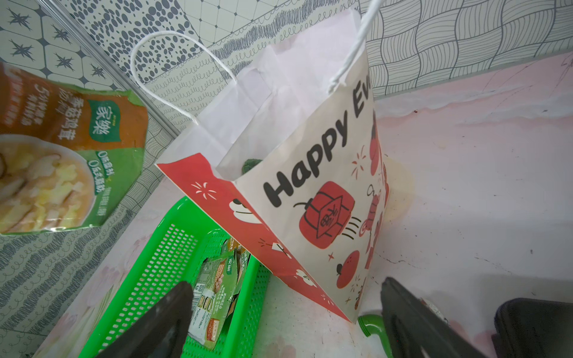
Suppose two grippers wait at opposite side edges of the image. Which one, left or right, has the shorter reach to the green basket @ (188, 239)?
Left.
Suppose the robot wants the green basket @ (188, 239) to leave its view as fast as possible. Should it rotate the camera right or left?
Right.
